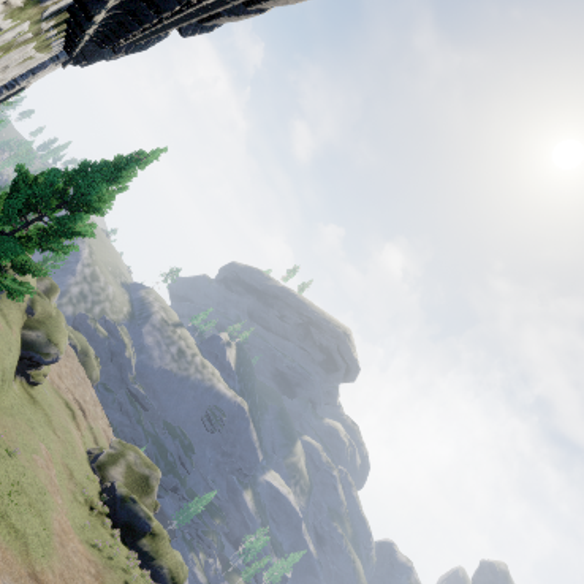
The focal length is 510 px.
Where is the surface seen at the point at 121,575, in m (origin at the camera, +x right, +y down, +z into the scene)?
(-11.62, 19.13, 34.88)

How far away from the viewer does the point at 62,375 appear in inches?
2715

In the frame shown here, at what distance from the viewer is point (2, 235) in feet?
56.6

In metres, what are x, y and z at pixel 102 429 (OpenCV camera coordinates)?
(-26.85, 19.26, 71.96)

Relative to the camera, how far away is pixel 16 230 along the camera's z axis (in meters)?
17.3

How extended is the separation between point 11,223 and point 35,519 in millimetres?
21983

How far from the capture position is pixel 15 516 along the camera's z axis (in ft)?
91.9

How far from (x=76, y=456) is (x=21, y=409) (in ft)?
28.8

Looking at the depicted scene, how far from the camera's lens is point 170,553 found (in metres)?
42.3

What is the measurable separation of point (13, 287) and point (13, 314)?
1428 inches

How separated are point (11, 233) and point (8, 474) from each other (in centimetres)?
2022

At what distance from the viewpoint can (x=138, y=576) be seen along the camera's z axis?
3635cm

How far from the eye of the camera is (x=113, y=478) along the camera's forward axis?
165 ft

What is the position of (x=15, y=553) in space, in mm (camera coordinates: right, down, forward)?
(-14044, 13159, 25997)

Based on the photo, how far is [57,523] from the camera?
1315 inches

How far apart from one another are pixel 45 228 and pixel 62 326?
4035 cm

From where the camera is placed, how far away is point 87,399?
73.4 m

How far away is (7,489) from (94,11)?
33214 millimetres

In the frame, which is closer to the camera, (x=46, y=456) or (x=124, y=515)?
(x=46, y=456)
